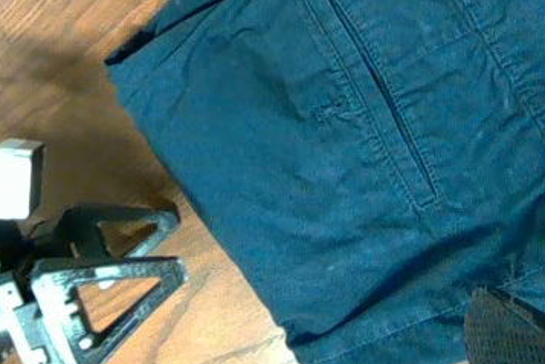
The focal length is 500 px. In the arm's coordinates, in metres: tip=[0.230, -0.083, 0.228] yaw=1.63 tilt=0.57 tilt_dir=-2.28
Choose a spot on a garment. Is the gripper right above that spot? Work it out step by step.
Garment: at (412, 74)
Going straight down, the gripper lands at: (367, 197)
Offset right in the picture ≈ 0.021 m
Offset up in the picture ≈ 0.066 m
Picture right, in the arm's axes = (cos(yaw), sin(yaw)) = (cos(1.63), sin(1.63)) = (-0.059, 0.998)
Picture up, in the arm's axes = (-sin(yaw), cos(yaw)) = (-0.998, -0.059)
Move = offset right · picture right + offset up · picture up = 0.021 · (-0.059, 0.998) + 0.066 · (-0.998, -0.059) = (-0.067, 0.017) m
New position = tip + move = (0.230, -0.083) + (-0.067, 0.017) = (0.163, -0.066) m
Length of the move = √((-0.067)² + 0.017²) = 0.069 m
Lined up (within 0.02 m)? 0.069 ≥ 0.02, so no
